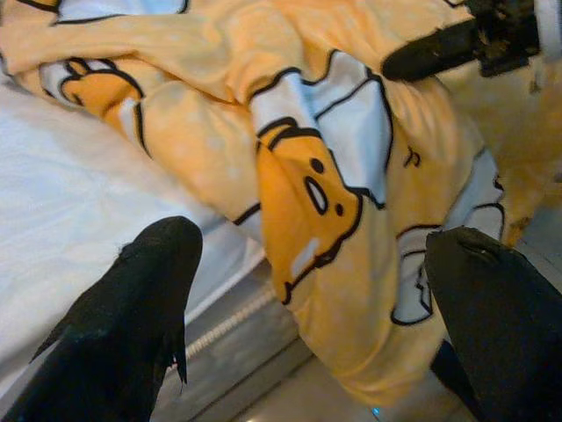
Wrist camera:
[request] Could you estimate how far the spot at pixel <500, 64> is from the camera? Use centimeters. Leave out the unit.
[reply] 24.2
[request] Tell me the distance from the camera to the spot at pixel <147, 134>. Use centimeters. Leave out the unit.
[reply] 28.2
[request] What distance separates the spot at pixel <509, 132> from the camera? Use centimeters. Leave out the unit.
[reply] 39.1
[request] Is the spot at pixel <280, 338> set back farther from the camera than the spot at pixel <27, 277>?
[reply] yep
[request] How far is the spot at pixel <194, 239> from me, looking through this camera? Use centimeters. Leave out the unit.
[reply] 9.8
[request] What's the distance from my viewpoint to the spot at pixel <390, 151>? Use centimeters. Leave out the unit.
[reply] 31.6
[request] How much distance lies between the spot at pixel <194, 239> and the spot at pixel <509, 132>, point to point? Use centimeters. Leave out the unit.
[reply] 41.1
